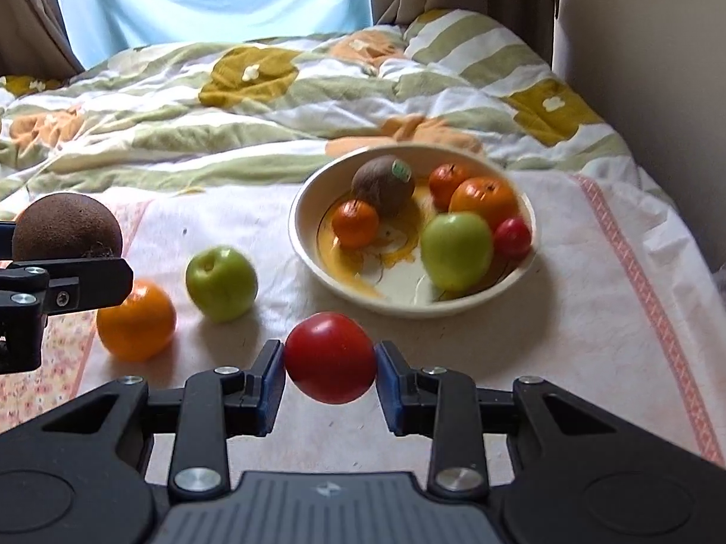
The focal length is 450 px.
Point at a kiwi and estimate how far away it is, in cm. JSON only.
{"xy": [63, 225], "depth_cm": 15.0}
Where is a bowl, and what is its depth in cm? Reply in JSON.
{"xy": [391, 284], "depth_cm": 32.9}
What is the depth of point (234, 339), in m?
0.312
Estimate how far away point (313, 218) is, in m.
0.375
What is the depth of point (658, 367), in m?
0.249
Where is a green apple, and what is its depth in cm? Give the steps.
Pixel: (219, 276)
Edges: (205, 250), (238, 316)
Size in pixels = √((238 - 205)² + (316 - 250)²) = 74 px
Physical size ≈ 5.3 cm
Distance = focal length · physical size / size in pixels = 450 · 5.3 / 74 = 32.2 cm
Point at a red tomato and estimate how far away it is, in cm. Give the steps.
Pixel: (328, 354)
Edges: (296, 384), (365, 334)
Size in pixels = √((365 - 296)² + (384 - 334)²) = 85 px
Physical size ≈ 2.7 cm
Distance = focal length · physical size / size in pixels = 450 · 2.7 / 85 = 14.3 cm
